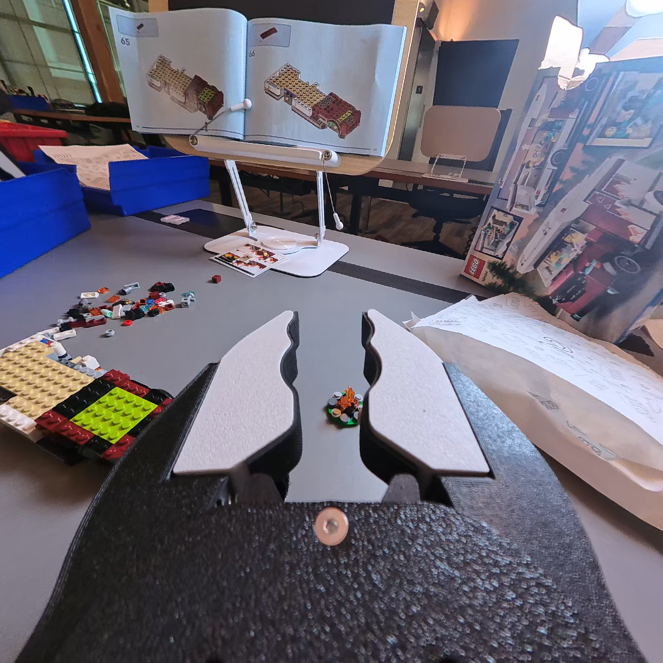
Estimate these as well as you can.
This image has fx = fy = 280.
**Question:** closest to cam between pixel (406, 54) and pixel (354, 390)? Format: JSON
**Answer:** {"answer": "pixel (354, 390)"}

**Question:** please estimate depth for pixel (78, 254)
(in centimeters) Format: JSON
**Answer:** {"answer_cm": 42.8}

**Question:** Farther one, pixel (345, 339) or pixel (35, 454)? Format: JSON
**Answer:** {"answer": "pixel (345, 339)"}

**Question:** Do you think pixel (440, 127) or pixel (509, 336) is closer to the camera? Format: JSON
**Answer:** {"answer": "pixel (509, 336)"}

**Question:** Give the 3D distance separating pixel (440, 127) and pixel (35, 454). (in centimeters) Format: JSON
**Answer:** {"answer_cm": 178.2}

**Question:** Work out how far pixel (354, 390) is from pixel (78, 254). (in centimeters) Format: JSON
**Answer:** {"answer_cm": 47.9}

